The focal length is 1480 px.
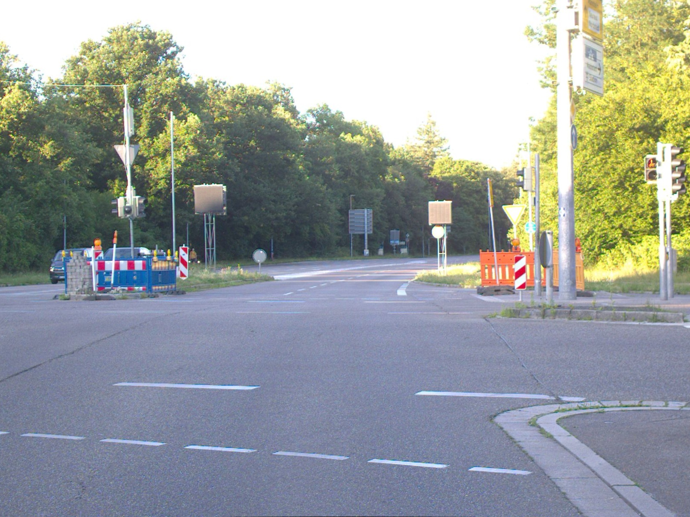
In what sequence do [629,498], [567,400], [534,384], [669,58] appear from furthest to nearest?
1. [669,58]
2. [534,384]
3. [567,400]
4. [629,498]

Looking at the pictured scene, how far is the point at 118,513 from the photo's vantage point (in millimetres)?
7891

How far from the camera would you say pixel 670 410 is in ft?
40.3

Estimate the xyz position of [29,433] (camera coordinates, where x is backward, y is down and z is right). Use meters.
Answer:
(-11.14, 1.31, -2.38)

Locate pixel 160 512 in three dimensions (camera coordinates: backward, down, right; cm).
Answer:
(-803, 137, -100)

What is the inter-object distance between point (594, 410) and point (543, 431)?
1.26 metres

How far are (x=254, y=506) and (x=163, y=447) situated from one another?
2333 millimetres

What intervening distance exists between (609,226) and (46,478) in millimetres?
53164

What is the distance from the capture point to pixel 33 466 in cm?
955

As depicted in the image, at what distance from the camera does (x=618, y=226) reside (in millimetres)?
60534

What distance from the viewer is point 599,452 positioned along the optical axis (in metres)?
10.0

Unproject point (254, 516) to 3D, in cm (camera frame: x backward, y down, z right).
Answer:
(-786, 137, -48)

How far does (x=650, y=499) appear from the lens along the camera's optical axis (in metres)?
8.34

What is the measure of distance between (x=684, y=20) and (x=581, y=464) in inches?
2765

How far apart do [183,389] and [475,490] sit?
19.4 feet

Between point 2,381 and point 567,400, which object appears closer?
point 567,400

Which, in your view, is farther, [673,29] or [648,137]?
[673,29]

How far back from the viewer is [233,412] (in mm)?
12183

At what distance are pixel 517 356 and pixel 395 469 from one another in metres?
7.73

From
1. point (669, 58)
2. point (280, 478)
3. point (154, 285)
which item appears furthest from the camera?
point (669, 58)

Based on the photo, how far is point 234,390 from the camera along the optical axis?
45.6 feet

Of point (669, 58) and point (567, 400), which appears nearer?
point (567, 400)

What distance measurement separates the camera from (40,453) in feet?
33.1
